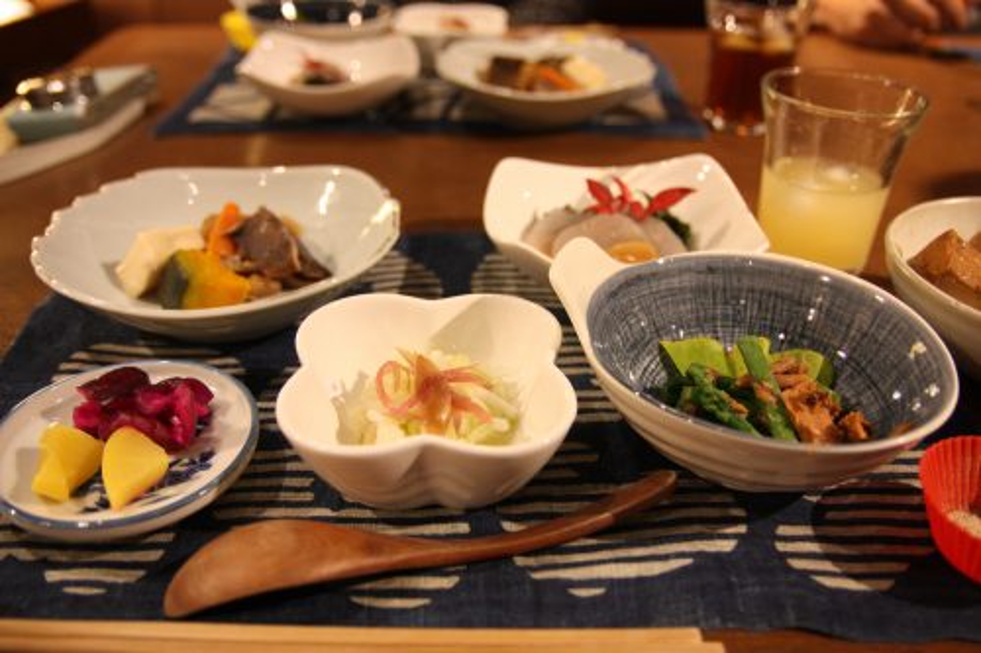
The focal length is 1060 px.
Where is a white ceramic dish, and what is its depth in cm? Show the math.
Location: (770, 310)
Opposite edges: (566, 306), (954, 404)
Apparent size = sqrt((954 - 566)^2 + (404 - 306)^2) = 400 px
Actual size: about 15.8 cm
Distance from the camera = focal length * actual size / apparent size = 1060 * 15.8 / 400 = 41.9 cm
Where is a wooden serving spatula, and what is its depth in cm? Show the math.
Location: (367, 550)
Opposite edges: (171, 581), (670, 495)
Apparent size = sqrt((670 - 171)^2 + (581 - 495)^2) = 506 px
Actual size: about 16.9 cm
Distance from the camera = focal length * actual size / apparent size = 1060 * 16.9 / 506 = 35.4 cm
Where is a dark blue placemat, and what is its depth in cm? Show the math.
Location: (413, 110)
Opposite edges: (173, 110), (703, 126)
Apparent size = sqrt((703 - 173)^2 + (126 - 110)^2) = 530 px
Actual size: about 36.6 cm
Distance from the camera = focal length * actual size / apparent size = 1060 * 36.6 / 530 = 73.2 cm
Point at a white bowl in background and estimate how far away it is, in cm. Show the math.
Location: (201, 193)
Opposite edges: (32, 259), (397, 220)
Apparent size = sqrt((397 - 32)^2 + (259 - 220)^2) = 367 px
Actual size: about 18.1 cm
Distance from the camera = focal length * actual size / apparent size = 1060 * 18.1 / 367 = 52.3 cm
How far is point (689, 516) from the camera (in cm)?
38.5
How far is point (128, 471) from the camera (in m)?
0.374
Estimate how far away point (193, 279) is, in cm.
46.6
